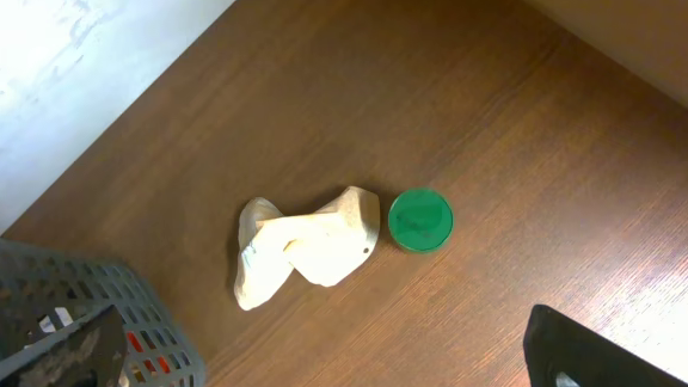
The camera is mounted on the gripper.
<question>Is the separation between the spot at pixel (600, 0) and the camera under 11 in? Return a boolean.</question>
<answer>false</answer>
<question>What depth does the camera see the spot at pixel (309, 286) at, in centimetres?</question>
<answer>49.3 cm</answer>
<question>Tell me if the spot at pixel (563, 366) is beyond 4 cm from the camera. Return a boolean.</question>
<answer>true</answer>
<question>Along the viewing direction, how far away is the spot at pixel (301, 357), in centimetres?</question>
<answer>47.8 cm</answer>
